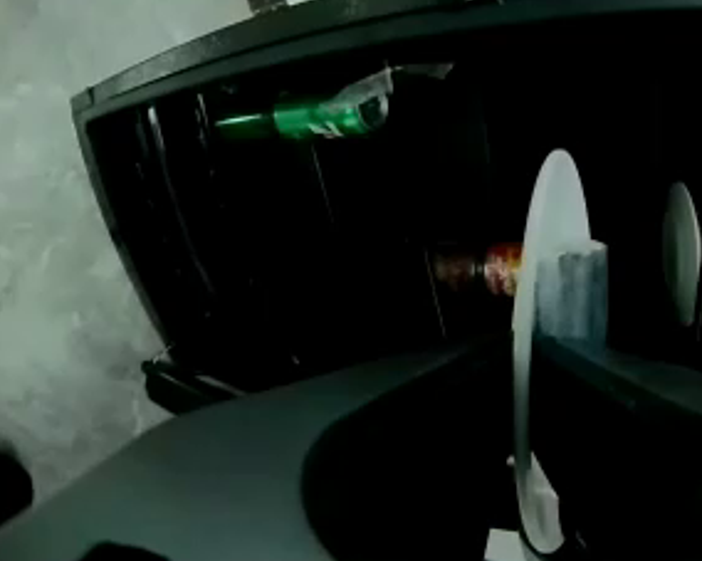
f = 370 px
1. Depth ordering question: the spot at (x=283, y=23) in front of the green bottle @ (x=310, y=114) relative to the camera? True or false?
true
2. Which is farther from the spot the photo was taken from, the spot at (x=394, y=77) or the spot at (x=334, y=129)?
The more distant is the spot at (x=334, y=129).
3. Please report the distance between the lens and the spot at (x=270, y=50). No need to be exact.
Depth: 8 inches.
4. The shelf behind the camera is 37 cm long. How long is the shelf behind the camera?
The shelf behind the camera is 37 cm long.
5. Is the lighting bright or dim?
Dim
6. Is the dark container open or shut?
The dark container is open.
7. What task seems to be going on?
A gripper seems to be reaching into a dark bin or container that has a few items in it.
